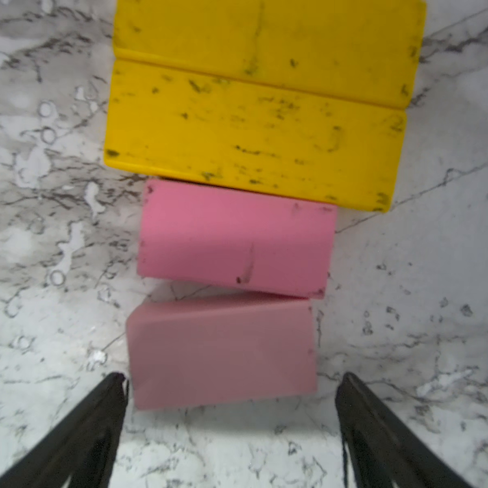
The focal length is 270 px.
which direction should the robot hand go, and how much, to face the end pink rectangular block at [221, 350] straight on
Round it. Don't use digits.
Left: zero centimetres / up: two centimetres.

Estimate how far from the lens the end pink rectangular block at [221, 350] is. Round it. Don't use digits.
Eight centimetres.

